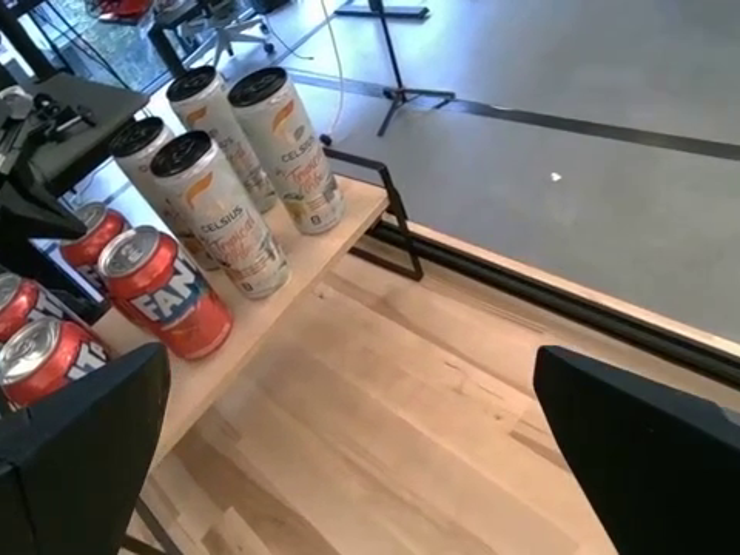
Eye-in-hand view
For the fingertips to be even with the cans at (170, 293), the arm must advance 26.6 centimetres.
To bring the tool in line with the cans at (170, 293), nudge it left.
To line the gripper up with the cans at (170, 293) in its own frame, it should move 12.6 centimetres to the left and 9.3 centimetres down.
